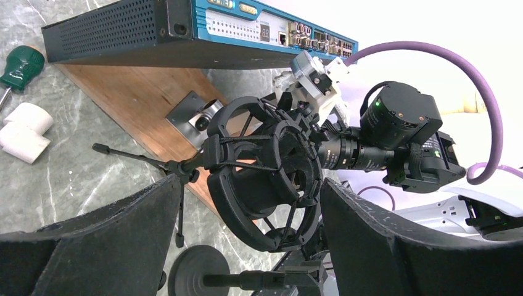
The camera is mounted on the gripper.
(1) If the gripper pulled the small metal bracket at (191, 105) sideways toward itself, which way would the small metal bracket at (191, 105) slide, left or right, from the camera's view?
Solution: Right
(2) If the camera wanted to lean toward the wooden board at (137, 92), which way would it lean, right or left?
Solution: Left
(3) Which image direction, left or right, takes a centred tool away from the wooden board at (137, 92)?
Solution: Right
